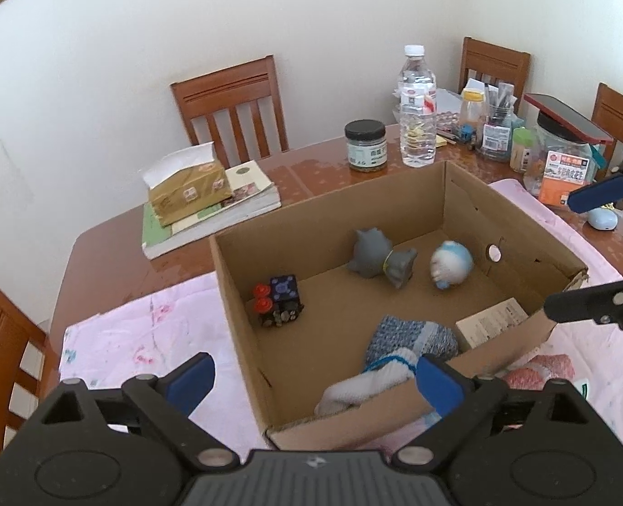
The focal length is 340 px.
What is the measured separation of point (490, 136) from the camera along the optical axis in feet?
1.778

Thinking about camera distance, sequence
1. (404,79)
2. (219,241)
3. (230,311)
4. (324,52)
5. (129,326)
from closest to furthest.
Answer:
(230,311) < (219,241) < (129,326) < (404,79) < (324,52)

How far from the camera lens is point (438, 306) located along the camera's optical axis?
34.7 cm

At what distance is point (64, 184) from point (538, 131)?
4.936ft

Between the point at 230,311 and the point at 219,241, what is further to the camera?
the point at 219,241

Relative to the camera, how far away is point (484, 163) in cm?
56.8

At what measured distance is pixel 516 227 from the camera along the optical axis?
0.982 feet

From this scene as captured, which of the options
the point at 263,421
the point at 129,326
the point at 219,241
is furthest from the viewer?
the point at 129,326

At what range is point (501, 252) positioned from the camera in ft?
1.103

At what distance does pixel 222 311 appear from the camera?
15.19 inches

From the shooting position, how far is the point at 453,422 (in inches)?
2.56

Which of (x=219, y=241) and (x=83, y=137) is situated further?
(x=83, y=137)

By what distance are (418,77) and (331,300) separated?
38.0 centimetres

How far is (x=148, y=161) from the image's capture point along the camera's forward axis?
1.195 metres

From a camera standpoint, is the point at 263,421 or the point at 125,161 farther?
the point at 125,161

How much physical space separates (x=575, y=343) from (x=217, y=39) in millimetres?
1308

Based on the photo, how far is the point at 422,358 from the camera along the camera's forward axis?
129 millimetres

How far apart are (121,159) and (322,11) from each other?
0.966 meters

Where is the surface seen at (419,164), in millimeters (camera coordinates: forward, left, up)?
(569, -191, 159)

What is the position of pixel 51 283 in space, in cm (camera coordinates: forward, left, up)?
(128.8, 126.2, -12.2)

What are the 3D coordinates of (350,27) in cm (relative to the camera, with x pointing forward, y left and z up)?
(114.1, -15.0, 91.3)

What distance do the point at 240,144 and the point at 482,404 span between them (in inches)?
50.57

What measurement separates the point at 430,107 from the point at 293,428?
516 millimetres
